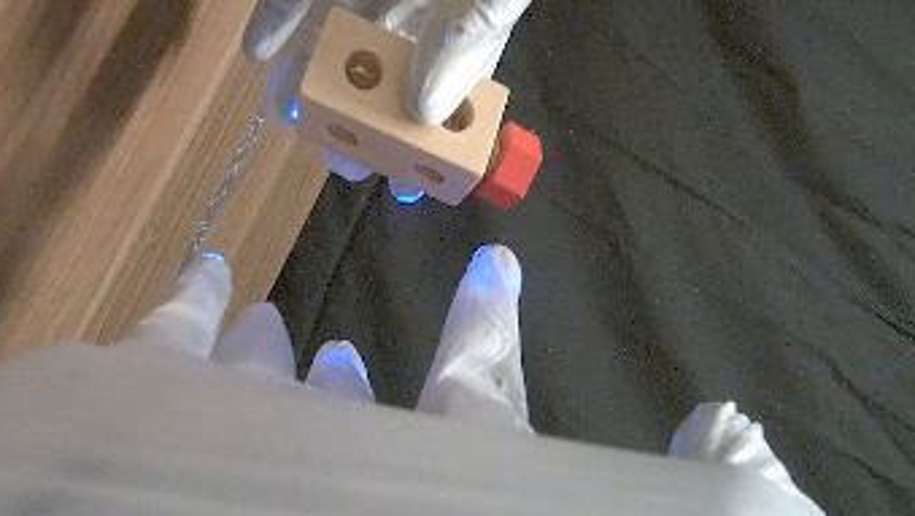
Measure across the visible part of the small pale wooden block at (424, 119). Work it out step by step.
Physical size ≈ 6.1 cm
Opposite edges: (308, 67), (492, 150)
Size in the image = √((492 - 308)² + (150 - 67)²) = 202 px
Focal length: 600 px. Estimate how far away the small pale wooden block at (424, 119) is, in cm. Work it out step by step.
Distance from the camera = focal length × physical size / size in the image = 600 × 6.1 / 202 = 18.1 cm
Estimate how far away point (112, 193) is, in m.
0.28
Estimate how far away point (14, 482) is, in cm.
6.3
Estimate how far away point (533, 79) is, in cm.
71.1
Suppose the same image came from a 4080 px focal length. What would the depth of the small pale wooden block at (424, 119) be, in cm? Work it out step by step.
Distance from the camera = focal length × physical size / size in the image = 4080 × 6.1 / 202 = 123.2 cm
